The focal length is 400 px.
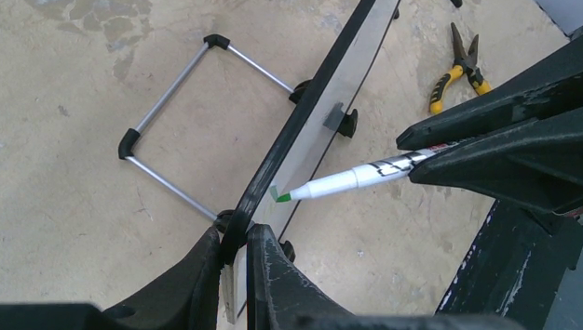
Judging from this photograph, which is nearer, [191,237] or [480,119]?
[480,119]

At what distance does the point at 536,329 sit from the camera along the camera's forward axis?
0.434 m

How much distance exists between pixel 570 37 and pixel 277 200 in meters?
0.735

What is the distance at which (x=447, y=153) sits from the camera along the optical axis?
0.167 m

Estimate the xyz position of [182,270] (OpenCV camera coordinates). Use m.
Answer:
(-0.027, 0.026, 0.096)

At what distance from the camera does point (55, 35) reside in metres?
0.323

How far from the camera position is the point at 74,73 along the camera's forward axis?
320mm

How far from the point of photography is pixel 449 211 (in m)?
0.442

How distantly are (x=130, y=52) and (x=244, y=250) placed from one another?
0.285 metres

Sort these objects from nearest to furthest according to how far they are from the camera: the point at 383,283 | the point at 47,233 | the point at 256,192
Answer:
the point at 256,192 < the point at 47,233 < the point at 383,283

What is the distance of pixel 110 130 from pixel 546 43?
624 mm

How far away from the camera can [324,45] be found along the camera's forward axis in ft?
1.442

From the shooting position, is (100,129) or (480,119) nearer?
(480,119)

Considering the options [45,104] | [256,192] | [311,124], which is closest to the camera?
[256,192]

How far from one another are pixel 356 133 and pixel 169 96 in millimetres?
191

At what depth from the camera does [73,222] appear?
11.34 inches

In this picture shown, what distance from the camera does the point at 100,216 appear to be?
0.976 feet

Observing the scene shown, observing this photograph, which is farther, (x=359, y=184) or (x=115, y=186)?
(x=115, y=186)

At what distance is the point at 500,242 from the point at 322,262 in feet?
0.727

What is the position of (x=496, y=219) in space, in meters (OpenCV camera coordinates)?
(0.230, 0.062, 0.465)

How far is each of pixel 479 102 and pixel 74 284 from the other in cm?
28.1

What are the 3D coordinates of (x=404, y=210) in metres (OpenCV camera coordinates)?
(0.115, 0.047, 0.418)

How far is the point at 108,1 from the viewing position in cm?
35.1
